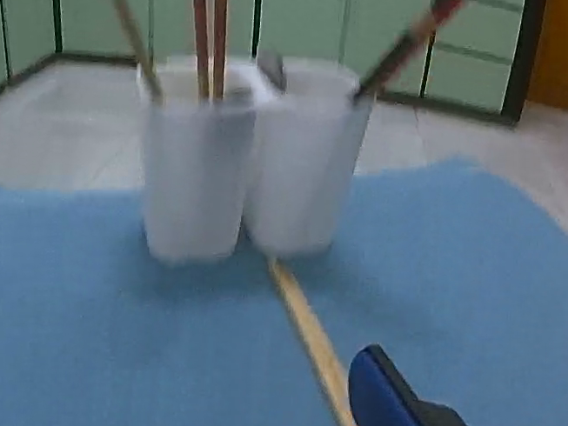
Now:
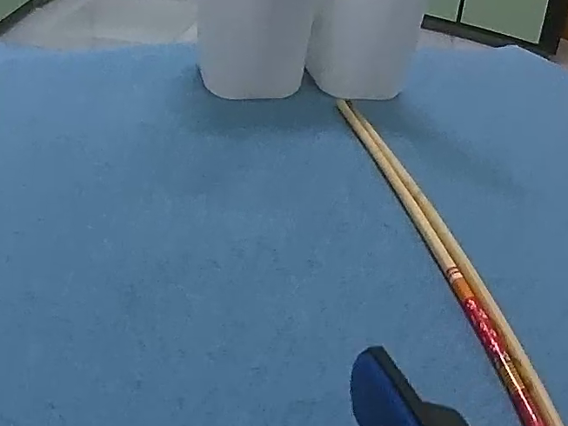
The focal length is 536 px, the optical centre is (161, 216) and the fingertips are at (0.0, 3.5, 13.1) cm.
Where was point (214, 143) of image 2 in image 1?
[152, 310]
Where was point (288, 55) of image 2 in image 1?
[222, 222]
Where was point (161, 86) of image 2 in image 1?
[108, 245]
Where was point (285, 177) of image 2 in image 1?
[212, 348]
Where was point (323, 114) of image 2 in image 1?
[253, 274]
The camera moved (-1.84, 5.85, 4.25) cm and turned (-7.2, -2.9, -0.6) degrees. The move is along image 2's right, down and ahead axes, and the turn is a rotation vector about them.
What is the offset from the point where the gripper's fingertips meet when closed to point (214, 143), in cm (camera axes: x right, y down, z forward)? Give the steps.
Match in image 1: (152, 310)
Lens distortion: small
Corrected for the turn = (152, 310) rotated by (7.2, 2.9, 0.6) degrees = (178, 242)
Shift in y = 242 − 143 = 99 px
Pixels from centre = 242 − 216 = 26 px
Depth = (focal length × move down − pixels from centre × move ahead) ÷ shift = (536 × 5.85 − 26 × 4.25) ÷ 99 = (3135.6 − 110.5) ÷ 99 = 3025.1 ÷ 99 = 30.6 cm
Right of the camera = (x − centre x) × depth ÷ focal length = (214 − 161) × 30.6 ÷ 536 = 3.0 cm
Down from the camera = (y − centre y) × depth ÷ focal length = (143 − 216) × 30.6 ÷ 536 = -4.2 cm
Offset = (right, down, depth) − fingertips = (3.0, -4.2, 30.6) − (0.0, 3.5, 13.1) = (3.0, -7.7, 17.5) cm
Between the fingers? no
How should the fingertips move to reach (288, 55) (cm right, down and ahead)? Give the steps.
Match in image 1: (222, 222)
Lens distortion: too large to triangulate
Depth by eye ≈ 31.4 cm
Right of the camera ≈ 7.9 cm
Down from the camera ≈ -9.9 cm
Offset = (right, down, depth) − fingertips = (7.9, -9.9, 31.4) − (0.0, 3.5, 13.1) = (7.9, -13.4, 18.3) cm
Between the fingers? no
